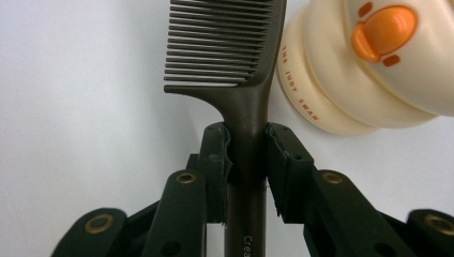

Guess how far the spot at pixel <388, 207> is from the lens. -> About 17.9 centimeters.
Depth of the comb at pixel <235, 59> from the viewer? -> About 8.5 centimeters.
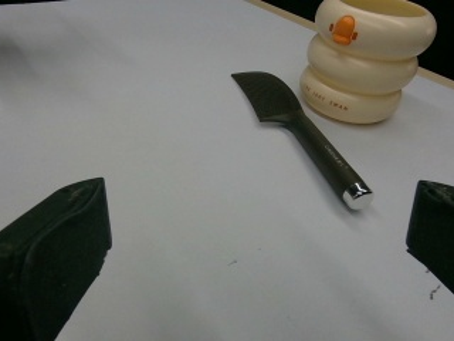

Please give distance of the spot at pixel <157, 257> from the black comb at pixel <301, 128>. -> About 16.1 centimeters.
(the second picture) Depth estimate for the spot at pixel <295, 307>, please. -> About 16.5 centimeters.
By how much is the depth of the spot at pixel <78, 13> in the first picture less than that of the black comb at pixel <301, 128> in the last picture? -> 12.3 centimeters.
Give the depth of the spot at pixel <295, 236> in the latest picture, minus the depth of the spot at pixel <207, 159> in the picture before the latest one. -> 13.1 centimeters.
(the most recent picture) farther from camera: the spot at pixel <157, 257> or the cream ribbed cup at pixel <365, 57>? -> The cream ribbed cup at pixel <365, 57>.
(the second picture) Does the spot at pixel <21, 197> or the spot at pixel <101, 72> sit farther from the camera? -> The spot at pixel <101, 72>.
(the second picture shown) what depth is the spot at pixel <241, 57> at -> About 40.1 centimeters.
